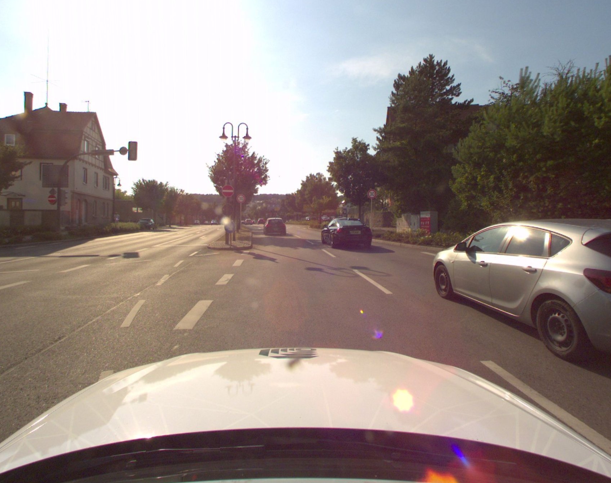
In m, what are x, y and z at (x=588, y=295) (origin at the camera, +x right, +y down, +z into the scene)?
(2.67, 0.49, 3.56)

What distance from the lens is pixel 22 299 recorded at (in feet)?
20.9

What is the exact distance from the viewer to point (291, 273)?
938cm

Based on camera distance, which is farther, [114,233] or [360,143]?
[114,233]

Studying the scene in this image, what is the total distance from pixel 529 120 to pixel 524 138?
93 cm

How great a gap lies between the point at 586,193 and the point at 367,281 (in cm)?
1043

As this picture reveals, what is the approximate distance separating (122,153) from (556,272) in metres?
26.0

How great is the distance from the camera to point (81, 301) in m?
6.39

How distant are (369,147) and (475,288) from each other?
69.6 feet

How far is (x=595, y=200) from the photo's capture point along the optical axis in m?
12.6

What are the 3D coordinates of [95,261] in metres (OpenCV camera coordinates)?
(-7.69, 0.71, 12.34)

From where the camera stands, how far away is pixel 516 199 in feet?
50.8

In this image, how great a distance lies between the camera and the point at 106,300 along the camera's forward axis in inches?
246

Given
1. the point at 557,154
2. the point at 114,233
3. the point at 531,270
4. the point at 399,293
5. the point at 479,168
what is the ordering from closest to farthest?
the point at 531,270
the point at 399,293
the point at 557,154
the point at 479,168
the point at 114,233

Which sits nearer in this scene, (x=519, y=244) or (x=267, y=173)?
(x=519, y=244)

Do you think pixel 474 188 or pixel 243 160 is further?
pixel 243 160

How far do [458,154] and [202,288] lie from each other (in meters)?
15.6

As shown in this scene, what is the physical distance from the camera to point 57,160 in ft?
95.8

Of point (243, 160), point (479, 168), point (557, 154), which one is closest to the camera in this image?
point (557, 154)

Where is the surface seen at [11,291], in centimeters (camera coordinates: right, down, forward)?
(-623, 105, 710)

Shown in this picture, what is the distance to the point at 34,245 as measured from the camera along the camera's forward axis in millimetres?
20345

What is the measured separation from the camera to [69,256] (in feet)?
46.7

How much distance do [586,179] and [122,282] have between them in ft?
50.3
